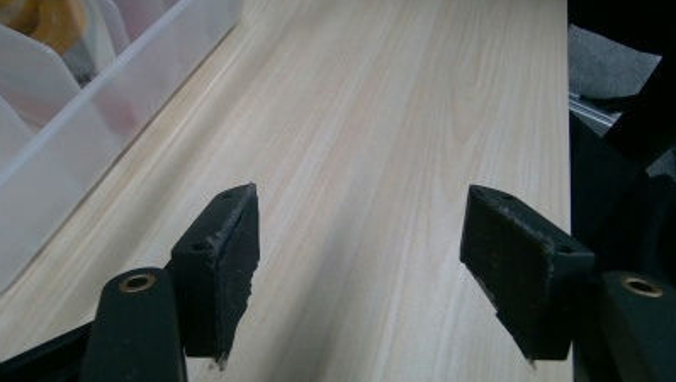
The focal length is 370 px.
For the surface at <520, 33> versus the surface at <90, 44>, the deeper object is the surface at <520, 33>.
Out of the surface at <413, 308> and the surface at <0, 29>, closest to the camera is the surface at <0, 29>.
The direct distance between the surface at <651, 65> and the surface at <0, 29> works out to 75.5 inches.
The front-to-back separation from the surface at <529, 174> back to the surface at <651, 65> is 48.1 inches.
In camera coordinates, the surface at <542, 155> has a depth of 8.9 inches.
distance from the surface at <529, 174> to the surface at <90, 44> is roughly 8.9 inches
